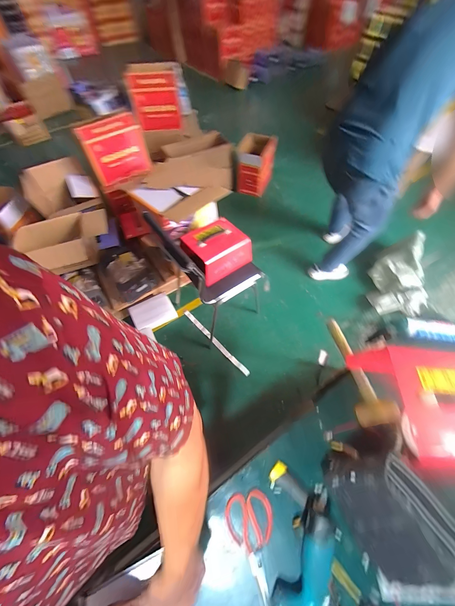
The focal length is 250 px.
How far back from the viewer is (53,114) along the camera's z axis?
1.87 metres

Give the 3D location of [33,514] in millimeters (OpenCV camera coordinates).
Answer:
(-120, 130, 151)

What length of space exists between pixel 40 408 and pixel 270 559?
0.64m

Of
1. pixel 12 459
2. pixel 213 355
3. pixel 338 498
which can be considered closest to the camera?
pixel 12 459

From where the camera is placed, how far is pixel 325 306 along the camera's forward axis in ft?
5.66

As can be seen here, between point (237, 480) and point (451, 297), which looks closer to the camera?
point (237, 480)

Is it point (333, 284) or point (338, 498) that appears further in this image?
point (333, 284)

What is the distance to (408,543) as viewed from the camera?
1.445 feet

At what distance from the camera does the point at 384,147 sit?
0.98 m

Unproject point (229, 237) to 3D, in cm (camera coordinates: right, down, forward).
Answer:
(1.0, -32.4, 121.8)

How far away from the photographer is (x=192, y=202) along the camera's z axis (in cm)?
123.5

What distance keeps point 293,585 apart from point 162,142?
2719mm

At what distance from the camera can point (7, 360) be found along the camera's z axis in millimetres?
110

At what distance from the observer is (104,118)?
1314 mm

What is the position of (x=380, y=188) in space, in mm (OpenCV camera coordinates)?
(689, -516, 1104)

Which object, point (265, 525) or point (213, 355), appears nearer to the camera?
point (265, 525)

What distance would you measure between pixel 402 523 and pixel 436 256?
79.64 inches

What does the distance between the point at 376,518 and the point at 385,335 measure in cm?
48.3

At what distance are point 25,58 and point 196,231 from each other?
1.51 metres

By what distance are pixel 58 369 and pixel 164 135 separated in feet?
8.50

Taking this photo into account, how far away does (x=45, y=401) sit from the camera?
125mm

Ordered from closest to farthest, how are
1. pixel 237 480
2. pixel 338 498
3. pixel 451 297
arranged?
1. pixel 338 498
2. pixel 237 480
3. pixel 451 297

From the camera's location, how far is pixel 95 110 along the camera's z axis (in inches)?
75.84
